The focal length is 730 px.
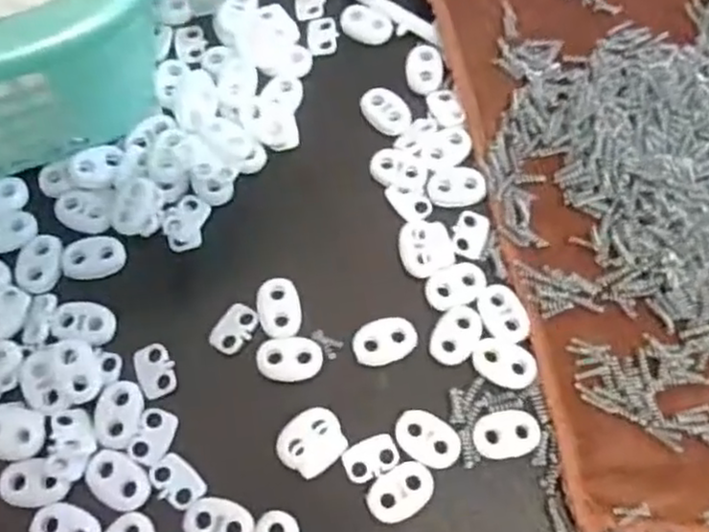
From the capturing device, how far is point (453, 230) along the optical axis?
277mm

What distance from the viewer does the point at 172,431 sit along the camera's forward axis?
0.810ft

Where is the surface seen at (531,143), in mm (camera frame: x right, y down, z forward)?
(70, -49, 289)

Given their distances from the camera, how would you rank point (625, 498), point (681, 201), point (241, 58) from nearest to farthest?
point (625, 498)
point (681, 201)
point (241, 58)

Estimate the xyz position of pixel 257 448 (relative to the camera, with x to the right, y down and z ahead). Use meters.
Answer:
(-0.032, 0.061, 0.242)

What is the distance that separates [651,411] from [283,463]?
126mm

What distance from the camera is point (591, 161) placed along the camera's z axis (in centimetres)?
28.2

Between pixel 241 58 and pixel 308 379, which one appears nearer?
pixel 308 379

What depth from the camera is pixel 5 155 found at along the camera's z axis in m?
0.262

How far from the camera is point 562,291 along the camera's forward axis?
0.265 meters

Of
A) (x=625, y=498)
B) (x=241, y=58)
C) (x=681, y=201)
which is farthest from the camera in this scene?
(x=241, y=58)

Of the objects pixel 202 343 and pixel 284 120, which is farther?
pixel 284 120

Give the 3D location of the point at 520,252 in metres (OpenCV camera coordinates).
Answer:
(0.062, -0.005, 0.273)

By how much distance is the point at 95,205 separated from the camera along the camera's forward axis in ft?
0.899

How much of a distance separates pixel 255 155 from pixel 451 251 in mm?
85

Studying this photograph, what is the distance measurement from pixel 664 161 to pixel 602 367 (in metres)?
0.084

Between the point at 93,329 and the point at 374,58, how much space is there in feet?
0.519

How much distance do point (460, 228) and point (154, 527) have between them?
0.493 ft

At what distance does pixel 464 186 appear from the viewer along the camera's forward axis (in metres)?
0.282

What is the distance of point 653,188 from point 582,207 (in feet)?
0.087

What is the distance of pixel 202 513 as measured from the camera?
0.768ft

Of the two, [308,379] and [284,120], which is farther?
[284,120]

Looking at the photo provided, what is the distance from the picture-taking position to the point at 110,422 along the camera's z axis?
244 millimetres
